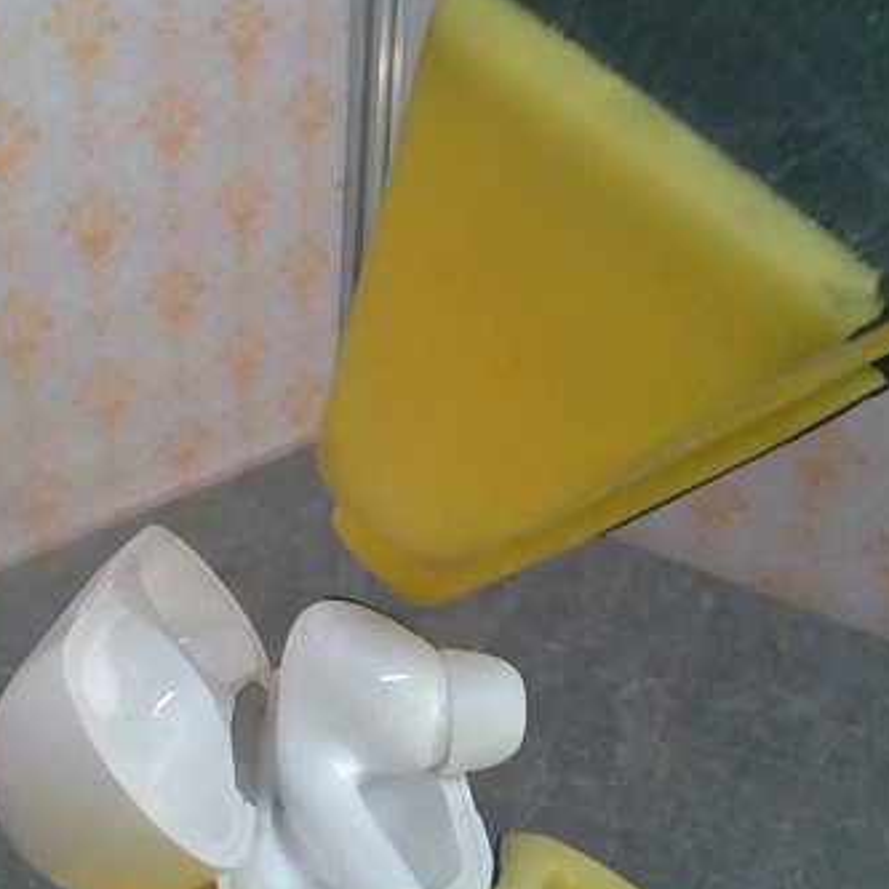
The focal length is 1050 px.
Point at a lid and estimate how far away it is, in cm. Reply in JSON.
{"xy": [116, 794], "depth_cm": 7.0}
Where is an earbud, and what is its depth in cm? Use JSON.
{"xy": [377, 703], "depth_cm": 8.4}
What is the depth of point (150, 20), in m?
0.704
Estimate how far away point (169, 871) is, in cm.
7.2
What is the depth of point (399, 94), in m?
0.856
